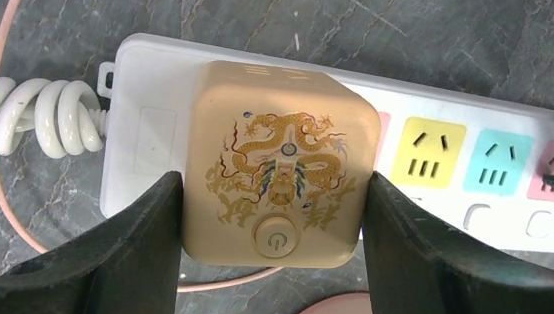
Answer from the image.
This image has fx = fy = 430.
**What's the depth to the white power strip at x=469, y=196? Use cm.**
I'd say 22.2 cm.

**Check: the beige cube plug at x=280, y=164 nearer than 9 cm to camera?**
no

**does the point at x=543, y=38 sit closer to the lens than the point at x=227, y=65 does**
no

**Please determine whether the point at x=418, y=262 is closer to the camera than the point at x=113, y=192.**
yes

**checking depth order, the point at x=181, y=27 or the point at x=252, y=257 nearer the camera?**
It's the point at x=252, y=257.

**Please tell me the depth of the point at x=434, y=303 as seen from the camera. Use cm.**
Estimated at 7.6 cm.

